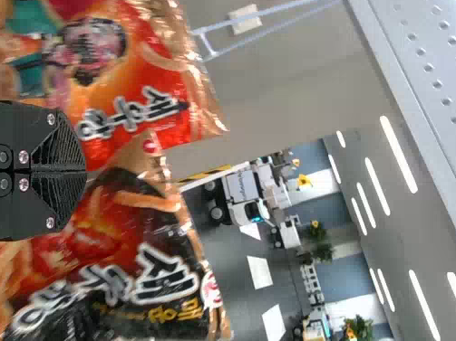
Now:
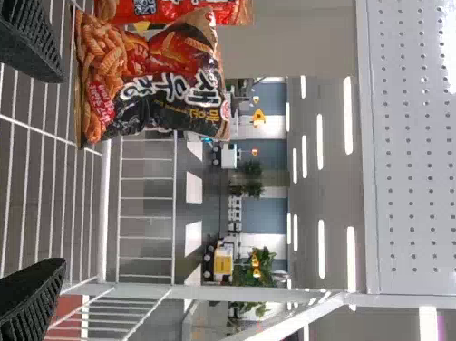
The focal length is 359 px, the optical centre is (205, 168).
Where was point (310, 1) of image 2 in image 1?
[315, 57]
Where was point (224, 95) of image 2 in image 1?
[202, 265]
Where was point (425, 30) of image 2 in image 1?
out of view
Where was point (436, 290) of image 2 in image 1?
out of view
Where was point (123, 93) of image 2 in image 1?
[20, 324]
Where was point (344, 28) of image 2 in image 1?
[363, 72]
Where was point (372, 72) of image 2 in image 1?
[446, 151]
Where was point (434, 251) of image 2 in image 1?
out of view
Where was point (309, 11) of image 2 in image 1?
[318, 67]
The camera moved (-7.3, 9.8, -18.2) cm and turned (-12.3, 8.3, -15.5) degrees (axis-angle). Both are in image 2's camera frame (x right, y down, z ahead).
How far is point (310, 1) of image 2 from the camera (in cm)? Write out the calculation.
In image 1: (315, 57)
Lens distortion: small
Without the rotation = (315, 57) rotated by (12.3, -8.3, 15.5) degrees = (304, 2)
Disparity in x = 304 - 310 = -6 px, too small to triangulate
Depth by eye ≈ 150.0 cm
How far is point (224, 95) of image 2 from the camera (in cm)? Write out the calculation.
In image 1: (202, 265)
Lens distortion: small
Without the rotation = (202, 265) rotated by (12.3, -8.3, 15.5) degrees = (136, 176)
Disparity in x = 136 - 224 = -88 px
Pixels from centre = 136 - 205 = -69 px
Depth = (focal length * move right - pixels from centre * move ahead) / disparity = (359 * (-7.3) - (-69) * (-18.2)) / (-88) = (-2620.7 - 1255.8) / (-88) = -3876.5 / (-88) = 44.1 cm
